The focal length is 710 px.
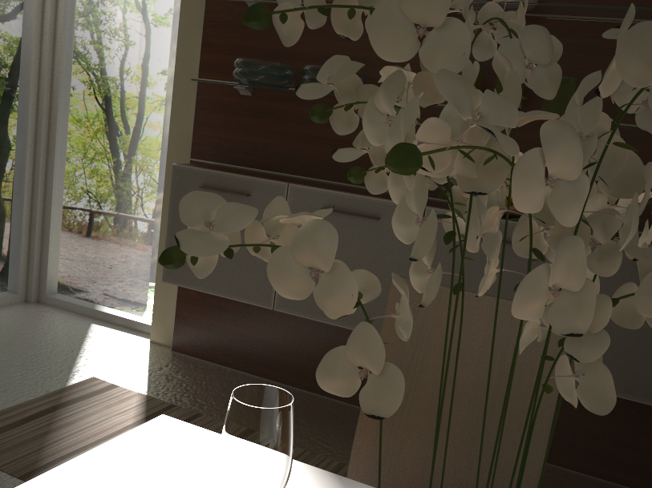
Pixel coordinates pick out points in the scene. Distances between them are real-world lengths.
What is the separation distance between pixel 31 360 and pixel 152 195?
110cm

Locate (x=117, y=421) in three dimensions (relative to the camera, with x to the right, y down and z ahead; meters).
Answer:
(-0.85, 0.73, 2.90)

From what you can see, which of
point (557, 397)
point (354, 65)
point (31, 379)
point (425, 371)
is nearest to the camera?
point (354, 65)

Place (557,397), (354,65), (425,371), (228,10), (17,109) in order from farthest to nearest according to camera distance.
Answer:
(17,109) → (228,10) → (425,371) → (557,397) → (354,65)

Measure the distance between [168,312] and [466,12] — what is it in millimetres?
3617

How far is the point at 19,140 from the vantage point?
4.14 m

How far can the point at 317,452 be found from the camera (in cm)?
287

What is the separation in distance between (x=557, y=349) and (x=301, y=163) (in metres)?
2.25

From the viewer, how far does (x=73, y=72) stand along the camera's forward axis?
4140 mm

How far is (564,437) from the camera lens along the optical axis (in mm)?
3011

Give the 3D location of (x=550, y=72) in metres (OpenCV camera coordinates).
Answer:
(0.12, -0.09, 0.37)

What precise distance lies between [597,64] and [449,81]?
2.83 meters

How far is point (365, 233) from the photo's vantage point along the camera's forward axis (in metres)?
2.93

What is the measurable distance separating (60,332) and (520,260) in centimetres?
255

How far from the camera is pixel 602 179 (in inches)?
13.3

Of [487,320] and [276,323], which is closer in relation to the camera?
[487,320]

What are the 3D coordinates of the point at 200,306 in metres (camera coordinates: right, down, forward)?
(-0.66, 0.33, 3.73)

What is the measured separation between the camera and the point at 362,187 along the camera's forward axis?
328 centimetres

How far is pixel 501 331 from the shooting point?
1.35 m

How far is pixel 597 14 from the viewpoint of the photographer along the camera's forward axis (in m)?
2.67

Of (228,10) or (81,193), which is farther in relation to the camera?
(81,193)

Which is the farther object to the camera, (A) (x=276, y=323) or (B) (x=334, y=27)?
(A) (x=276, y=323)

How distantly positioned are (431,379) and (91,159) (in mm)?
3273
